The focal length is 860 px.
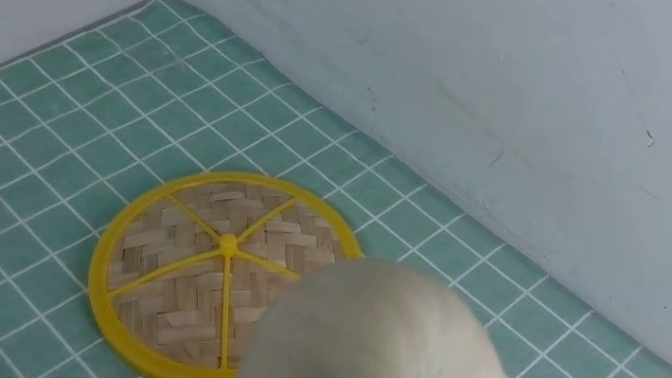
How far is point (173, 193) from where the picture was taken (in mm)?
772

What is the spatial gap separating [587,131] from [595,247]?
4.17 inches

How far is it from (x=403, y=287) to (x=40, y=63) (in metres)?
0.880

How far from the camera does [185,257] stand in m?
0.704

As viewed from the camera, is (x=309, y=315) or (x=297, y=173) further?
(x=297, y=173)

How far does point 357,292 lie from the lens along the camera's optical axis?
0.120m

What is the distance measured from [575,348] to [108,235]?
0.406 meters

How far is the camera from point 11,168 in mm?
815

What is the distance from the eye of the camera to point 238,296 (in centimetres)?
68.2

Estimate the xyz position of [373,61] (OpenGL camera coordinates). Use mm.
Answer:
(35, 120, -813)

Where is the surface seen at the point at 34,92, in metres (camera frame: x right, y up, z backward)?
(-0.309, 0.098, -0.894)

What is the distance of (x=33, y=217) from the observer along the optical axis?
772 mm

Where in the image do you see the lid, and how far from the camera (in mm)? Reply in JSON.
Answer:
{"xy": [197, 300], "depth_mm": 679}

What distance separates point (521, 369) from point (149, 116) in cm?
44.9

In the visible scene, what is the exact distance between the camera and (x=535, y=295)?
2.426 feet

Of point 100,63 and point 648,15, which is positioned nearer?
point 648,15

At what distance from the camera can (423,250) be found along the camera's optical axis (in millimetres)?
769

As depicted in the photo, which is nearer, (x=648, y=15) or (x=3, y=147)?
(x=648, y=15)
